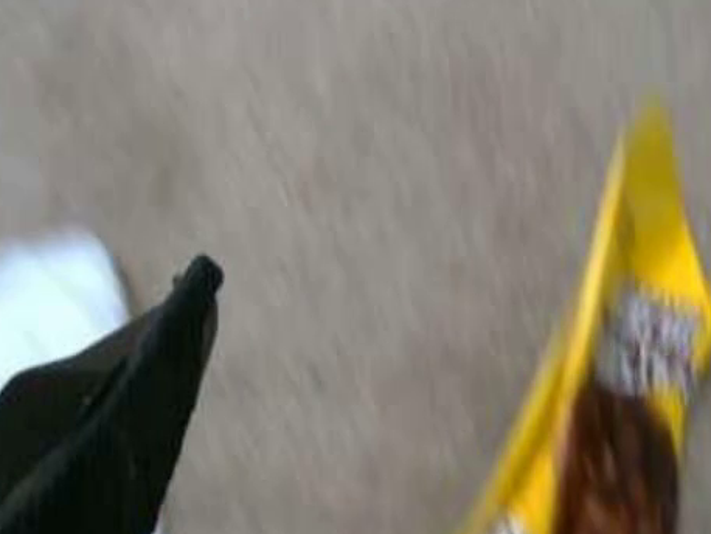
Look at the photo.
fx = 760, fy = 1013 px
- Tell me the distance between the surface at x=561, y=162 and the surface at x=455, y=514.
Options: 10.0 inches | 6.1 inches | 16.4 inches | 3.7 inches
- 3.7 inches
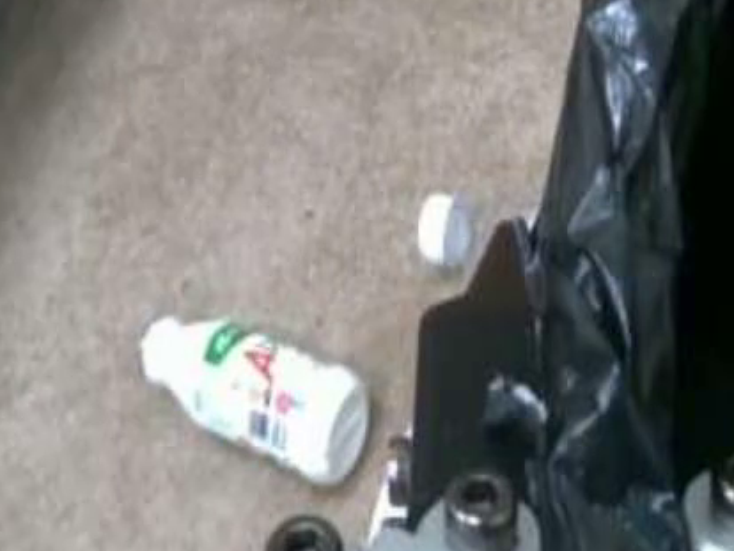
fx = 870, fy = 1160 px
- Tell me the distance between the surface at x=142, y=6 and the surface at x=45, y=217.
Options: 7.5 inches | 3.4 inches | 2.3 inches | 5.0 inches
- 7.5 inches
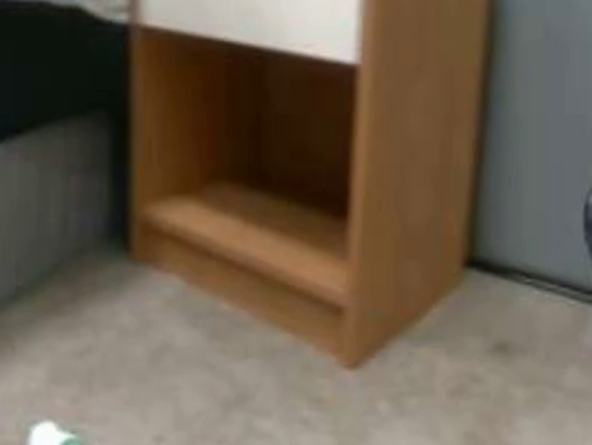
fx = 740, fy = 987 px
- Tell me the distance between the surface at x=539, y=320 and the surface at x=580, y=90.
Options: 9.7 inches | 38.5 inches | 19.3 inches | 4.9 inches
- 9.7 inches
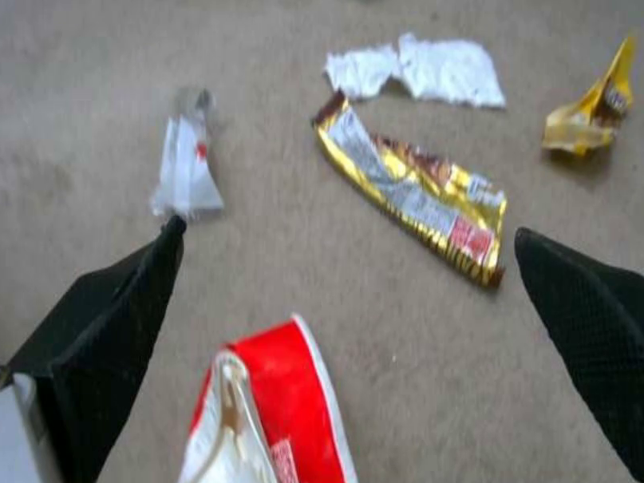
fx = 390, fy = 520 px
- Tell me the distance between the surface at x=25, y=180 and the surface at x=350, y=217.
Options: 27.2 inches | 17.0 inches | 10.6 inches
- 10.6 inches
